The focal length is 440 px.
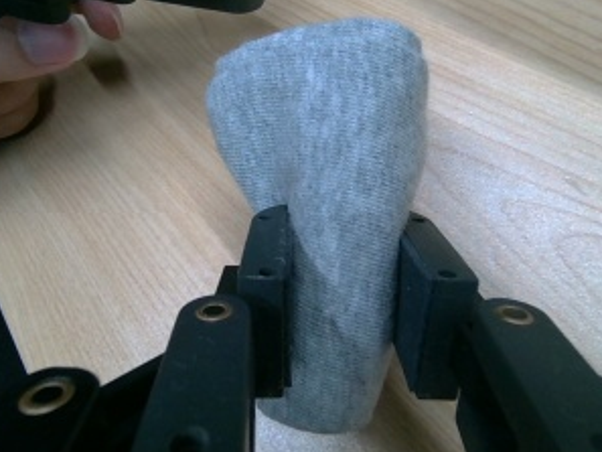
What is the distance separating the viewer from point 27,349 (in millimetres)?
146

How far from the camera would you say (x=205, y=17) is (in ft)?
0.631

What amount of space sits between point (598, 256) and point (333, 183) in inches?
2.78

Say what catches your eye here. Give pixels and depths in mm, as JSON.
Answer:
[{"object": "rolled grey sock", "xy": [319, 118], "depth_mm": 84}]

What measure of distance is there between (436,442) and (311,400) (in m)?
0.035

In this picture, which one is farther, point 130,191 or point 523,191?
point 130,191

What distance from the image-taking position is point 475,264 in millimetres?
113

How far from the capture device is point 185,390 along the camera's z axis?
54mm

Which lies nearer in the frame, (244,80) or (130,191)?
(244,80)

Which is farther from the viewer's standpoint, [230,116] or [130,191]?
[130,191]

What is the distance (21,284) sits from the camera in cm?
15.9

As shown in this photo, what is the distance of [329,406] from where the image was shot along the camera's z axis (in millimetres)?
85

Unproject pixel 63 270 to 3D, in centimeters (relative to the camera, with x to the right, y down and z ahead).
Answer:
(-8.4, 1.6, 15.5)

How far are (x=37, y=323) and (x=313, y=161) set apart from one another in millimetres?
122

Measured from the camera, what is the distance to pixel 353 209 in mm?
82

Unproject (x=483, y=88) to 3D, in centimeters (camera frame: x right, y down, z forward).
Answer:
(5.6, -4.2, 13.5)

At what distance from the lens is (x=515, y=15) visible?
0.142 meters

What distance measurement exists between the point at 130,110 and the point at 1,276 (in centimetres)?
8.1
